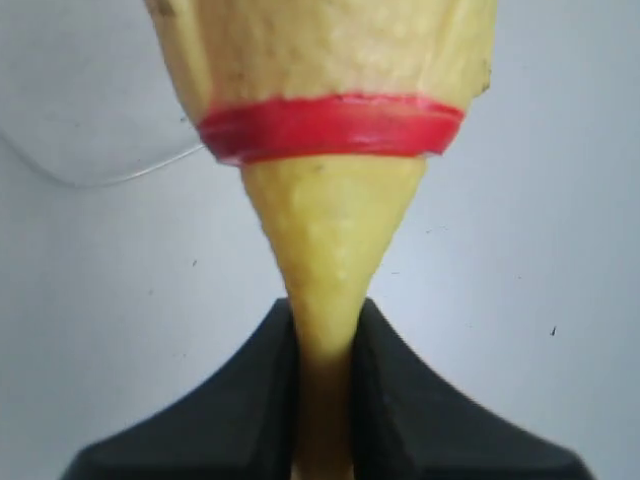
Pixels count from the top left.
How far is the spot at pixel (562, 331) from me, looking through this camera?

The distance between the lens and the spot at pixel (562, 331) is 359 mm.

How far is the spot at pixel (488, 243) from me, looking through this camera?

The distance between the lens and the spot at pixel (488, 243) is 355 mm.

How far is the spot at pixel (446, 285) from me, looking through this camera?

The distance between the lens and the spot at pixel (446, 285) is 343 mm.

How far is the spot at pixel (479, 328) from me, looking through this camera?

The distance between the lens and the spot at pixel (479, 328) is 344 mm.

How far is the spot at pixel (458, 225) from me, looking through this camera?

The distance between the lens and the spot at pixel (458, 225) is 351 mm.

How far is the spot at pixel (378, 278) from me, looking through this camera?

The distance between the lens and the spot at pixel (378, 278) is 332 mm.

